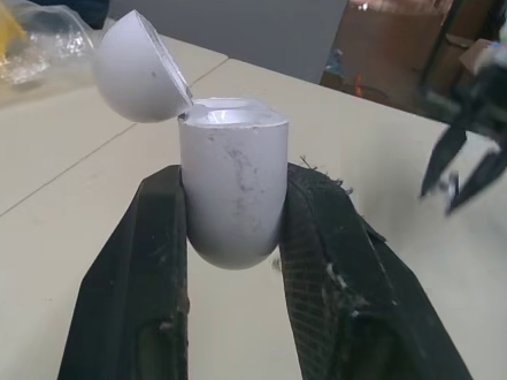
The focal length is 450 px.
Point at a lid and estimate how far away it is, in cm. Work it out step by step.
Location: (135, 74)
Endpoints: (109, 29), (163, 120)
Apparent span = √((163 − 109)² + (120 − 29)²) = 106 px
Real span ≈ 2.1 cm
Depth = focal length × real span / apparent span = 450 × 2.1 / 106 = 8.9 cm
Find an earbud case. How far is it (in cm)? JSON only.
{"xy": [233, 187], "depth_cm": 7.8}
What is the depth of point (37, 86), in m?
0.460
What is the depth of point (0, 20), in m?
0.452
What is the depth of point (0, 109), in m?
0.411
